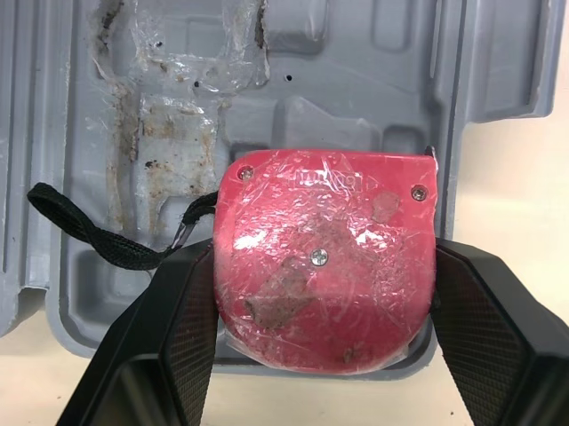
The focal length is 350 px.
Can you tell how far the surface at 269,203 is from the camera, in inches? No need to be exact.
~4 inches
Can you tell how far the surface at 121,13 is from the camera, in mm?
~112 millimeters
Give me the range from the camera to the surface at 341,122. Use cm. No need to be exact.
~11 centimeters
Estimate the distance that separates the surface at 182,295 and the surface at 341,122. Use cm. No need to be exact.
~7 centimeters
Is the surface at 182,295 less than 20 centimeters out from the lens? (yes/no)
Yes
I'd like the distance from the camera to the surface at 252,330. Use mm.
~86 millimeters
